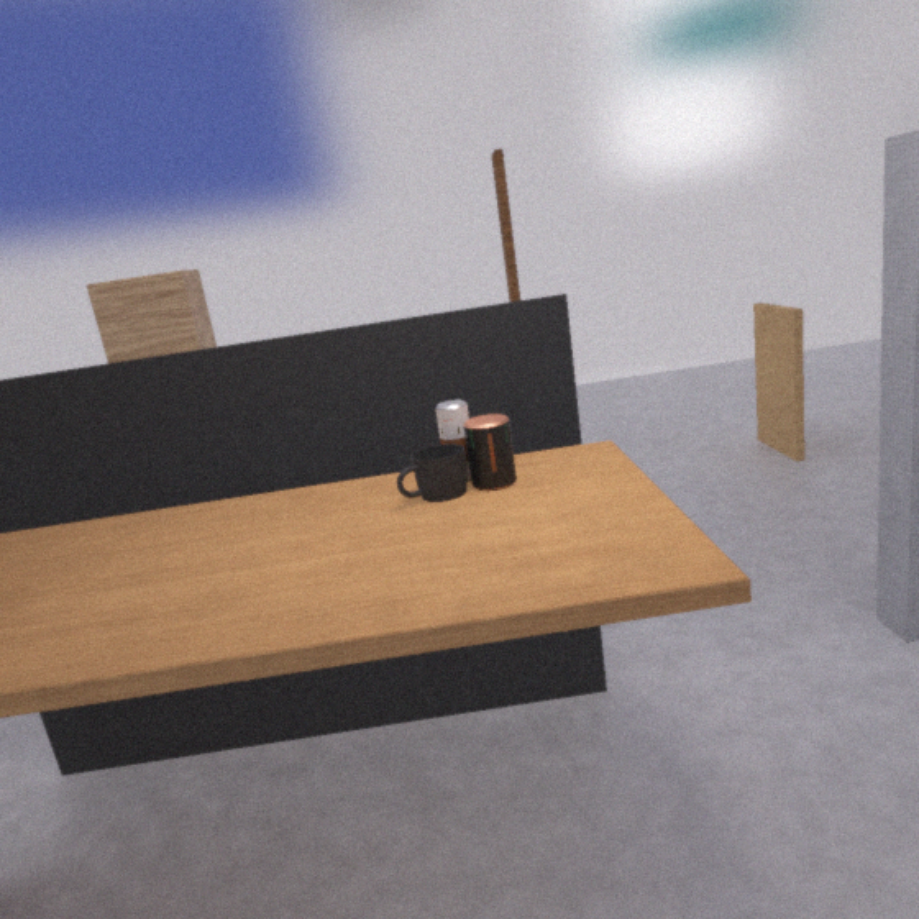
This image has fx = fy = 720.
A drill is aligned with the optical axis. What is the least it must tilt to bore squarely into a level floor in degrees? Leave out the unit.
74
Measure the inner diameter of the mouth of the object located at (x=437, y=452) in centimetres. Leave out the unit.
8.4
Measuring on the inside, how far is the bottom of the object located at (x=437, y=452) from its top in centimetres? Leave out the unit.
6.8
